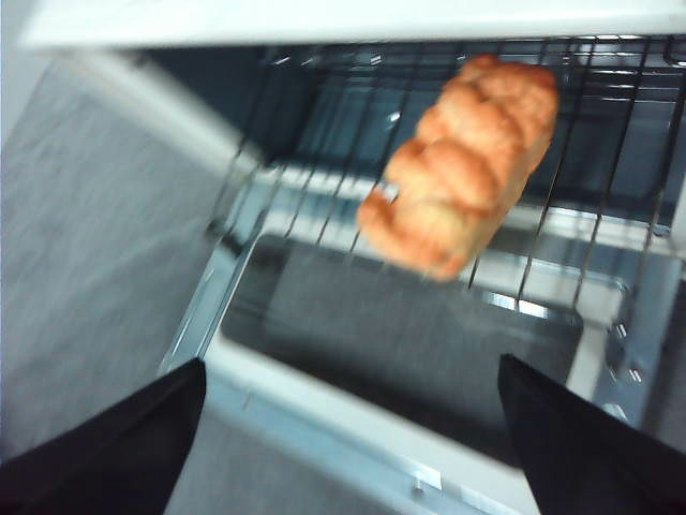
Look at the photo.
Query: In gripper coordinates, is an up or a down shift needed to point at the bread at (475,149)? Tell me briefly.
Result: It's up.
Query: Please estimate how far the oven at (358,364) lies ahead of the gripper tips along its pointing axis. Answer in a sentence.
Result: The fingertips would draw even with the oven at (358,364) after a forward move of 173 millimeters.
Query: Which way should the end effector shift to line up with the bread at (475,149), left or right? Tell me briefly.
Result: Measured against the claw, the bread at (475,149) lies right.
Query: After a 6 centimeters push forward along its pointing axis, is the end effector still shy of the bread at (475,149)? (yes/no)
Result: yes
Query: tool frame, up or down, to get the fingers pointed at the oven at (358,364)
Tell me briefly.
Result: The gripper should go down.
